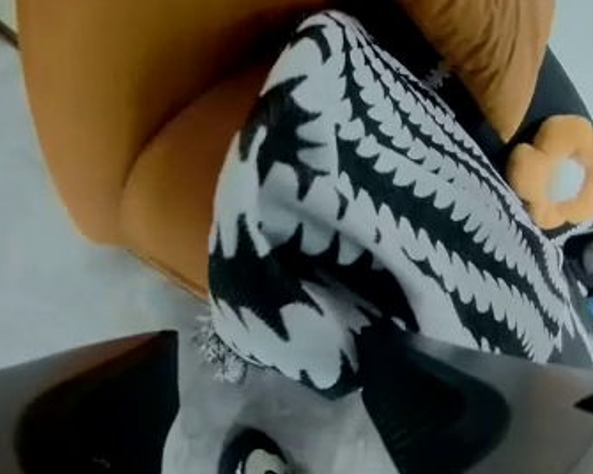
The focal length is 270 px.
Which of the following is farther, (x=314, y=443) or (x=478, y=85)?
(x=314, y=443)

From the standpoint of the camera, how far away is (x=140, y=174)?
141 millimetres

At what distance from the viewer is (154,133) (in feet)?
0.464

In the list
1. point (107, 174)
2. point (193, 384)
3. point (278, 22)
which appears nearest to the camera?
point (107, 174)

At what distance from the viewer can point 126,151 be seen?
13.3 cm

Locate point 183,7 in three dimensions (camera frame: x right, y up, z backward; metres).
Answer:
(-0.055, 0.113, -0.097)

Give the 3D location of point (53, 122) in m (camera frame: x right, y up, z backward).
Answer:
(-0.132, 0.060, -0.105)

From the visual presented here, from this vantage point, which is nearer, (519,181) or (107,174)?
(107,174)

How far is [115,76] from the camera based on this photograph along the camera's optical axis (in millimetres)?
97

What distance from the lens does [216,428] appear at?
372 mm

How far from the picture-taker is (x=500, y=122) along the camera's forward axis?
15.76 inches

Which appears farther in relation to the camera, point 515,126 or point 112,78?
point 515,126

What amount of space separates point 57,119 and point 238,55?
0.430 feet

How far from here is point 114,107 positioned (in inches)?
4.27

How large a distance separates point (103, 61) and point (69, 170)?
0.082 meters

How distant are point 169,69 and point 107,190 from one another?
0.282ft

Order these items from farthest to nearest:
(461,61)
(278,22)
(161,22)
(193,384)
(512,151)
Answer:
(512,151) > (193,384) > (461,61) > (278,22) > (161,22)

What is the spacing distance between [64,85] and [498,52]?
45.8cm

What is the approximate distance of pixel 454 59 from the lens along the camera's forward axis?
302mm

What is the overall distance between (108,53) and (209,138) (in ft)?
0.234

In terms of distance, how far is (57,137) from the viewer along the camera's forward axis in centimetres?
11.2

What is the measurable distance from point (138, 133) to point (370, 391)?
6.56 inches

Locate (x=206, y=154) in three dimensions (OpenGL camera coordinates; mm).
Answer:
(-51, 46, -141)
